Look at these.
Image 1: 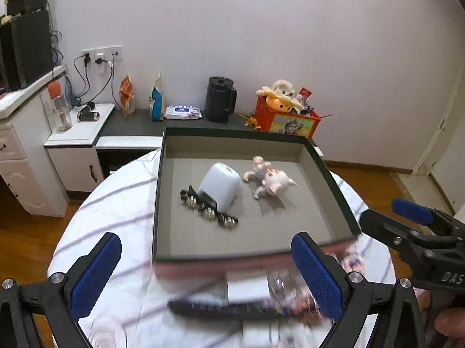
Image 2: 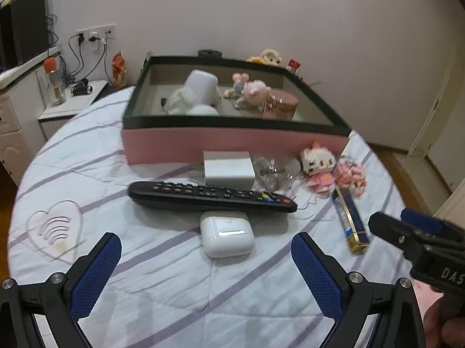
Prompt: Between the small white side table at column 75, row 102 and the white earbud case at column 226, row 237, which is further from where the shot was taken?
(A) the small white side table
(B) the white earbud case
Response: (A) the small white side table

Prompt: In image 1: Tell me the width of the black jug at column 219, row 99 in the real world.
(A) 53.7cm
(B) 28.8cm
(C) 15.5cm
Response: (C) 15.5cm

